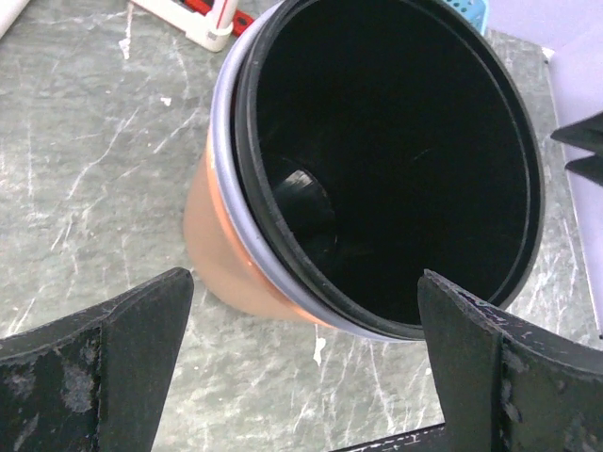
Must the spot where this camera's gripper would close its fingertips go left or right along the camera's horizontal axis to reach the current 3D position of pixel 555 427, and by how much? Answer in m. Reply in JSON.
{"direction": "right", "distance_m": 0.039}

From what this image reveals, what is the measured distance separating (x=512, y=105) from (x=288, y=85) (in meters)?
0.18

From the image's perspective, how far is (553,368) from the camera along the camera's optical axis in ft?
0.20

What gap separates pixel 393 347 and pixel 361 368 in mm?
59

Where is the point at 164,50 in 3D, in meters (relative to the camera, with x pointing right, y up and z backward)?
(-0.171, 0.220, -0.516)

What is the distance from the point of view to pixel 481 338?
8.7cm

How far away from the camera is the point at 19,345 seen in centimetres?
8.1

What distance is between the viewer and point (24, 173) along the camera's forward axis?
42.5 cm

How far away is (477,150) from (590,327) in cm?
62.4

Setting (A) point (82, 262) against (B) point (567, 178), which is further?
(B) point (567, 178)

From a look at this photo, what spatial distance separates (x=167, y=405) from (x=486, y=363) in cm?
42.3

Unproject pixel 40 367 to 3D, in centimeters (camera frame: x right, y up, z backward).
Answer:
(-4.5, -2.5, -7.1)

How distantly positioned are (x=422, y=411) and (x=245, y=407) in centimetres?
25.5

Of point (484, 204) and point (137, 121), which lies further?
point (137, 121)

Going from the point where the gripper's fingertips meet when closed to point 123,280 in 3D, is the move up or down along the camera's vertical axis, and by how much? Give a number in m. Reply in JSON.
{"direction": "down", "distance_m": 0.040}

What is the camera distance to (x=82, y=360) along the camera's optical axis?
0.274 feet

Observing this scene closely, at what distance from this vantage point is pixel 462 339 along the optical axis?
0.327ft

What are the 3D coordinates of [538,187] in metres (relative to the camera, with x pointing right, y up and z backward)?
(0.181, 0.029, -0.300)

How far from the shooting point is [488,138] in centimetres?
33.0

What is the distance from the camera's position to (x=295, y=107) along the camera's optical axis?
388 millimetres

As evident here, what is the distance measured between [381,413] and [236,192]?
434 mm

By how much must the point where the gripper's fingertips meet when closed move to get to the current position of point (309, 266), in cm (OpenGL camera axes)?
(0.4, -0.1, -4.9)

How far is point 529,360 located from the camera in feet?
0.23

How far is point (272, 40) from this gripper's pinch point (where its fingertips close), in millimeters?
143

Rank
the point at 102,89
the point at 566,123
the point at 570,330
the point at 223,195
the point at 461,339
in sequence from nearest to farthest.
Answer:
the point at 461,339, the point at 223,195, the point at 102,89, the point at 570,330, the point at 566,123

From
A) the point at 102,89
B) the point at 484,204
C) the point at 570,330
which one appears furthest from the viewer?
the point at 570,330

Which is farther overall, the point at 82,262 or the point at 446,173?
the point at 82,262
